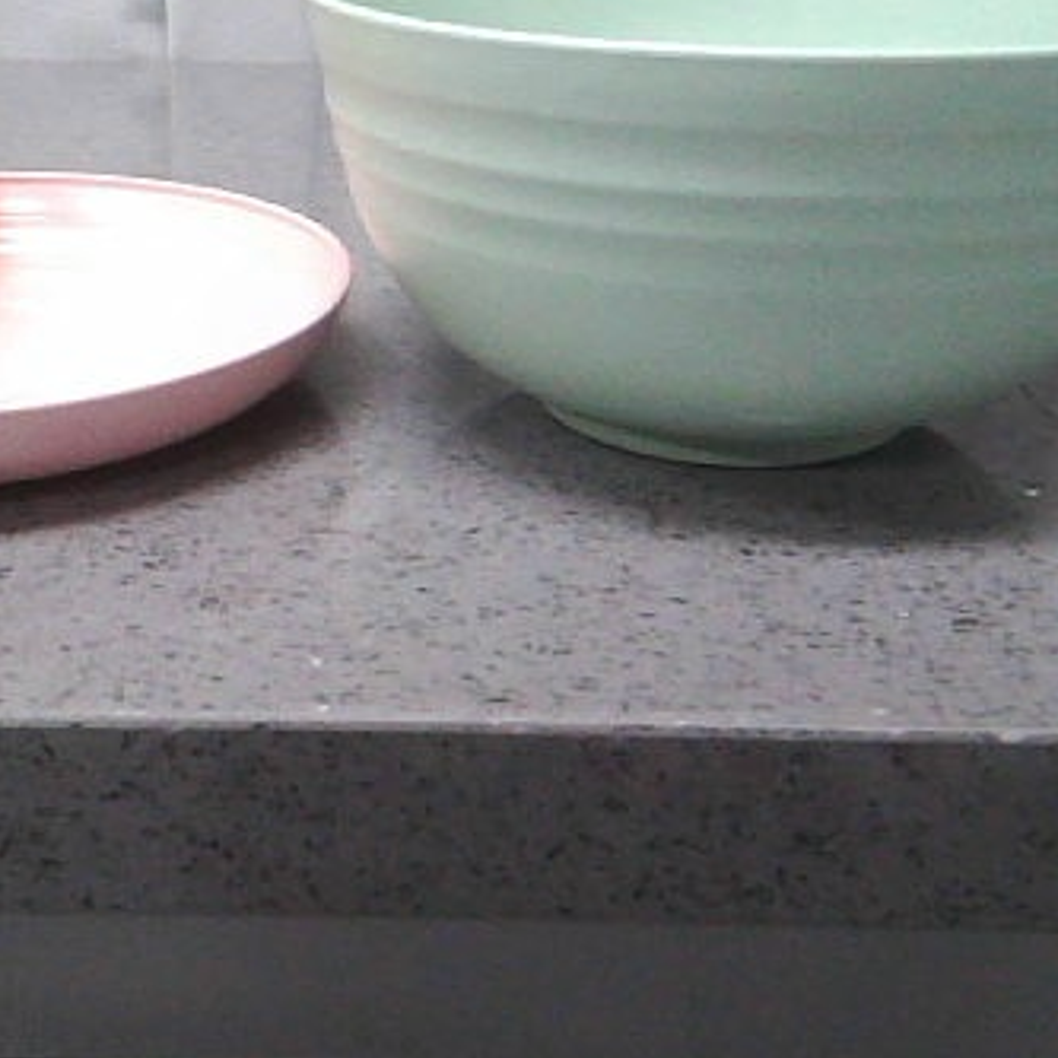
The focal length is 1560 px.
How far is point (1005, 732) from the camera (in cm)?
25.0
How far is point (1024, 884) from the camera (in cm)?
26.0
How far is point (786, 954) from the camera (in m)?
0.293
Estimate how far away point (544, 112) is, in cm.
27.3
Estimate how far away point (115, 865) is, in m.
0.263
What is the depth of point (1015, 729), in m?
0.250
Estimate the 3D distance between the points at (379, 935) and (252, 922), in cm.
2.4
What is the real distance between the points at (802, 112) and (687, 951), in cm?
15.3
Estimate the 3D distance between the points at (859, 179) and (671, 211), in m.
0.031
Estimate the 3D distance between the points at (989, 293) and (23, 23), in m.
0.660
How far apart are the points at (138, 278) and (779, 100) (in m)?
0.241
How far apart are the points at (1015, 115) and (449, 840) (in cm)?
15.3
